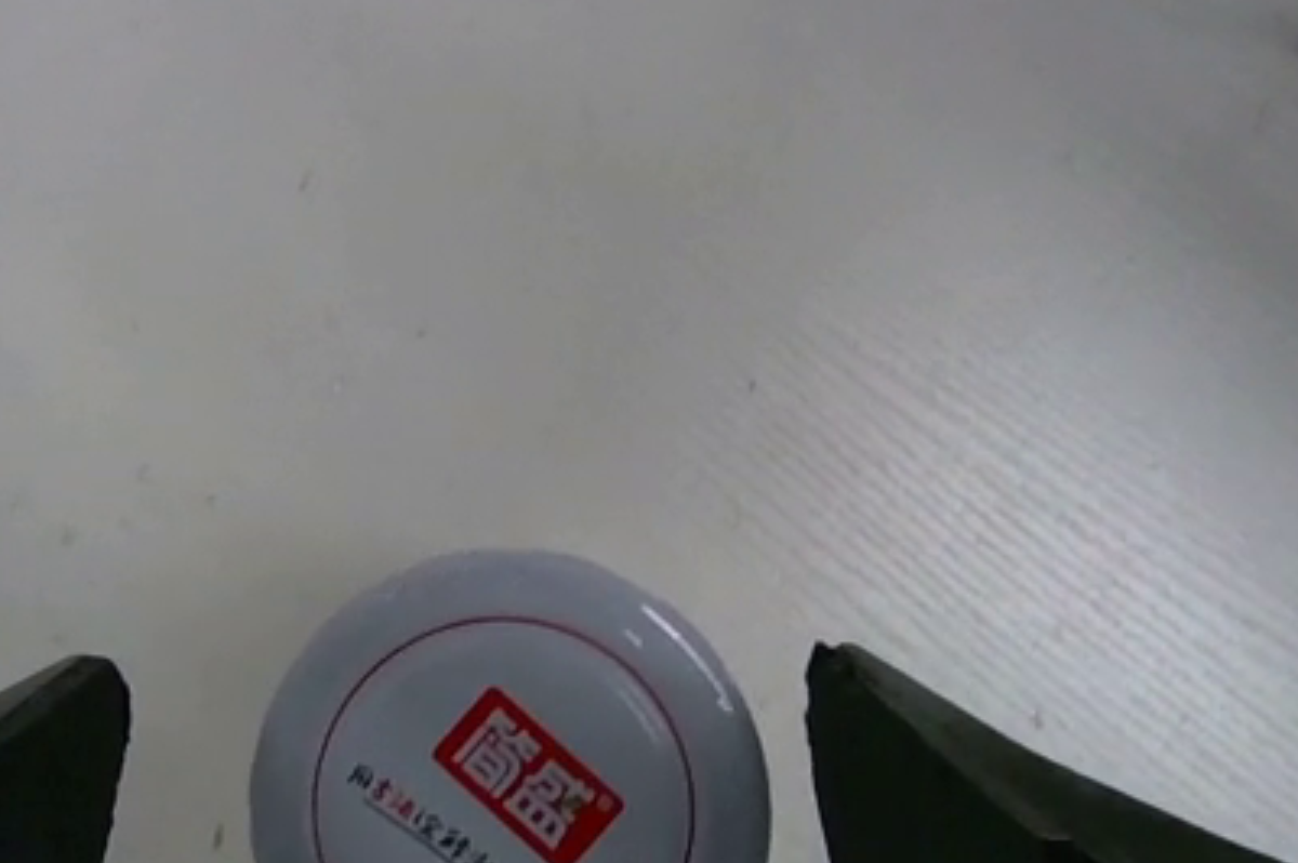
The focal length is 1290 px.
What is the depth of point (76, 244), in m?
0.26
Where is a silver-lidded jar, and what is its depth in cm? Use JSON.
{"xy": [514, 786], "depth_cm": 14.8}
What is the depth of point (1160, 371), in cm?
23.8
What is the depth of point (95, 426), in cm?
25.5
